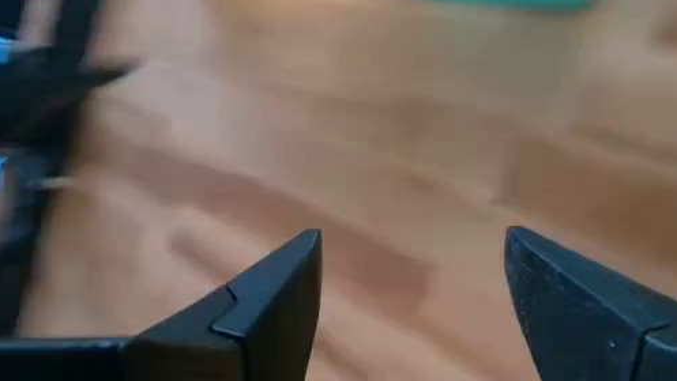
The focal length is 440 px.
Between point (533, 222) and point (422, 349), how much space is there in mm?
93

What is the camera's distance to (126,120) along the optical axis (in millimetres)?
445

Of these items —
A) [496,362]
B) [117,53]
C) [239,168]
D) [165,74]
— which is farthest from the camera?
[117,53]

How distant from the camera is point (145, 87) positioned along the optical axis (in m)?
0.429

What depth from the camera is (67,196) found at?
50.5 cm

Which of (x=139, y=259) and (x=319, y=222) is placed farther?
(x=139, y=259)

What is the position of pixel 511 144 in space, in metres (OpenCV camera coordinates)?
(0.090, -0.024, 0.222)

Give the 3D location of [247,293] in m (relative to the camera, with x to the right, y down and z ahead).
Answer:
(-0.015, 0.017, 0.074)

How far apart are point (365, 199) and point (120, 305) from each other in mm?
284

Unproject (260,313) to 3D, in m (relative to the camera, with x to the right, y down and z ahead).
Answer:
(-0.011, 0.018, 0.067)

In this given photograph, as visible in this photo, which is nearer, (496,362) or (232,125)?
(496,362)

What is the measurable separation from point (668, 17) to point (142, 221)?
1.359ft

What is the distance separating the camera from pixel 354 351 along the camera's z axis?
0.892 feet

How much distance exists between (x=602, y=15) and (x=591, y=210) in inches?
3.71

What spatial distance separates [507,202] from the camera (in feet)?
0.728

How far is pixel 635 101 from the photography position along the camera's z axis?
189mm

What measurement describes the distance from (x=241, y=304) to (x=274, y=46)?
0.290 metres

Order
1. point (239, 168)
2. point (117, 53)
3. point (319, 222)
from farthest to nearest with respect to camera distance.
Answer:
point (117, 53), point (239, 168), point (319, 222)

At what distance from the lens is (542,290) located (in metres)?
0.083

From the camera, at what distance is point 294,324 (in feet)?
0.273

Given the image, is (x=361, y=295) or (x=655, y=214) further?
(x=361, y=295)

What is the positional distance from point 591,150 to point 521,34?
0.071 metres

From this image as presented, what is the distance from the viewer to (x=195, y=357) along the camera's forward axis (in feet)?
0.161
